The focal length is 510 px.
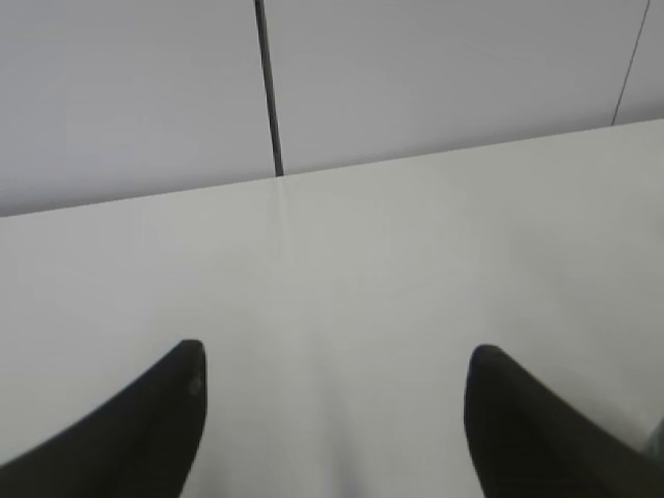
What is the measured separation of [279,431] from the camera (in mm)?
306

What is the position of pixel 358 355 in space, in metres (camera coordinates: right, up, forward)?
(0.018, -0.084, 0.348)

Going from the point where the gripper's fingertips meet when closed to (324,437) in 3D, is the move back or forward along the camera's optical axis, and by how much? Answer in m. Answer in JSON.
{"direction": "forward", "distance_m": 0.180}

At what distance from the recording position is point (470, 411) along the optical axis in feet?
0.390

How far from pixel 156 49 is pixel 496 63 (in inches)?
12.99

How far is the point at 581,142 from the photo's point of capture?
0.581 meters

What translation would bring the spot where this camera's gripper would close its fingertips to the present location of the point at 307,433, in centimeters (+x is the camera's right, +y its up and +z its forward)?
(-1.7, -8.7, 18.3)

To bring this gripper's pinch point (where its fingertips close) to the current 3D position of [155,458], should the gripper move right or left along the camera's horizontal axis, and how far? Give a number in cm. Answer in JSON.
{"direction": "left", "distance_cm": 3.4}

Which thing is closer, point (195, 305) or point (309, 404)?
point (309, 404)

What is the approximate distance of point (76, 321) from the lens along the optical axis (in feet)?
1.257

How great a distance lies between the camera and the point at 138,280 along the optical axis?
0.417 meters

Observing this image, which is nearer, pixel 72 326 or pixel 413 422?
pixel 413 422

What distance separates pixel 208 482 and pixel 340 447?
2.97 inches

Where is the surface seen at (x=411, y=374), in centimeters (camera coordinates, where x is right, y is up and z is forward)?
(5.2, -9.3, 33.5)

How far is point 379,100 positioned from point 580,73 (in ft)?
0.749

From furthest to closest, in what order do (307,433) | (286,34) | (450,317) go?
(286,34)
(450,317)
(307,433)

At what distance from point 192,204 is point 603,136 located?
465 mm

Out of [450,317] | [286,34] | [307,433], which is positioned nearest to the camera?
[307,433]

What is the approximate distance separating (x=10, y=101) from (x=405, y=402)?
0.400 m

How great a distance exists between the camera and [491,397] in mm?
106

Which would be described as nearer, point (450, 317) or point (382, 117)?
point (450, 317)

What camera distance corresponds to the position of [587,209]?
1.564 ft

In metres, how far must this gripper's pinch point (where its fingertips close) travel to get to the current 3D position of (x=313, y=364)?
0.231

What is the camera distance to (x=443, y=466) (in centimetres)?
28.4

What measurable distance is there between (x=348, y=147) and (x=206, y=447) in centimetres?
33.6

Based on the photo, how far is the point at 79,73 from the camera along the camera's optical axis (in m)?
0.434

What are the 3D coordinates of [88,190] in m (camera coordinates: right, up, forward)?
(-0.238, 0.041, 0.503)
